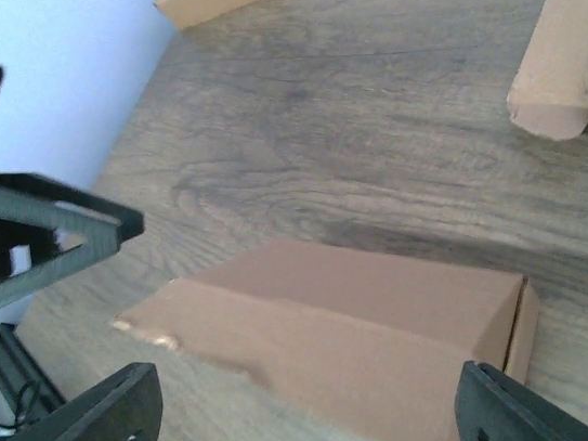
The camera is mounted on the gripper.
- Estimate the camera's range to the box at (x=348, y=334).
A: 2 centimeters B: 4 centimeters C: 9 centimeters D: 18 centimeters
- D
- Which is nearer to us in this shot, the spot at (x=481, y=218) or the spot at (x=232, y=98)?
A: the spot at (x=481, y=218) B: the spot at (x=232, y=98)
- A
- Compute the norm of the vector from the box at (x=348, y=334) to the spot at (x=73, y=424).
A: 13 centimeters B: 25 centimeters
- A
